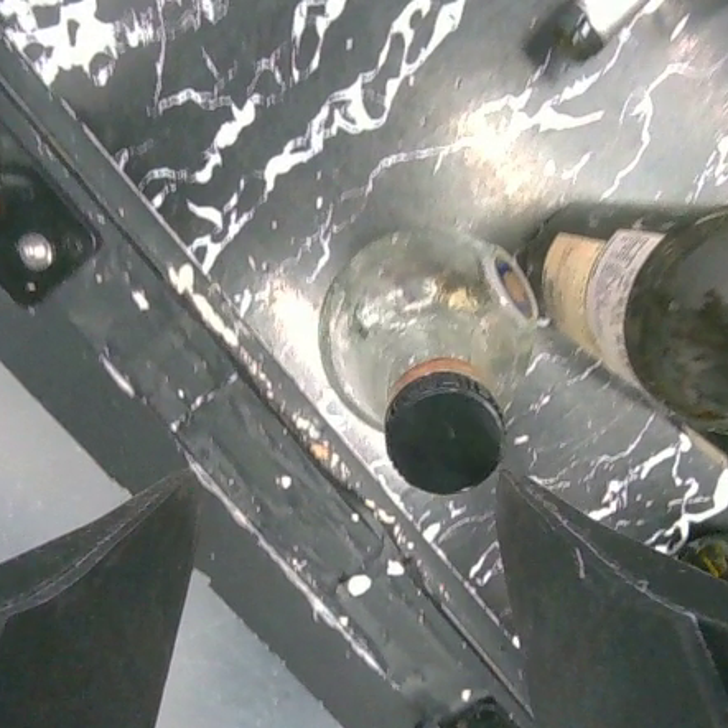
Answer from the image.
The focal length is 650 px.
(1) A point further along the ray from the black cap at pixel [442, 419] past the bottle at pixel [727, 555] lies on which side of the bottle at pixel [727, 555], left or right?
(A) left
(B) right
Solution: (B)
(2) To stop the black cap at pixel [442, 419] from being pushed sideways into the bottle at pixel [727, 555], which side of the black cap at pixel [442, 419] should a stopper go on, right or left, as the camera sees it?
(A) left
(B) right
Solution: (B)
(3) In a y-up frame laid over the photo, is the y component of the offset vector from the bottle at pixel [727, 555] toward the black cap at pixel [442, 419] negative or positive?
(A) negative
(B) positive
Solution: (B)
